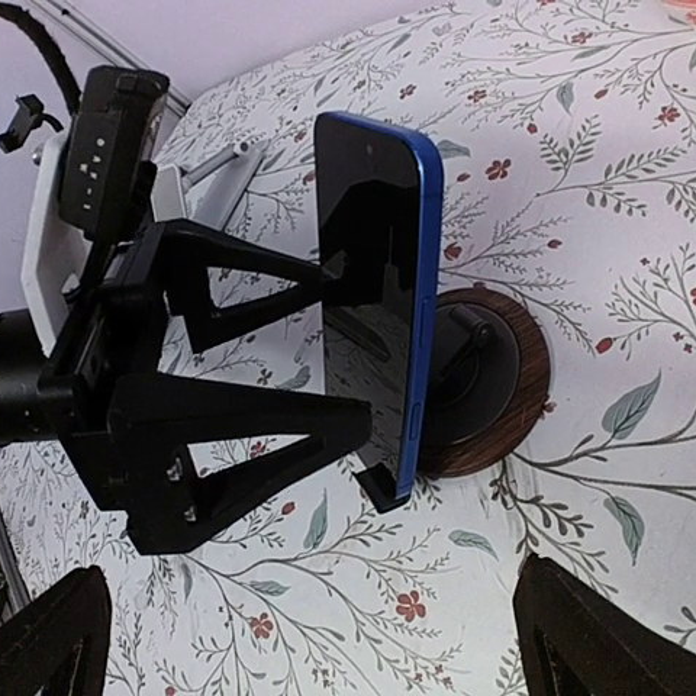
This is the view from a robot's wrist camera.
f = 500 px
(1) 0.05 m forward along the gripper axis — would that still leave it short of the round wooden-based stand seen at (499,392)?
Solution: yes
(2) In which direction and by how much should the end effector translate sideways to align with the round wooden-based stand seen at (499,392)? Roughly is fine.
Solution: right: 0.08 m
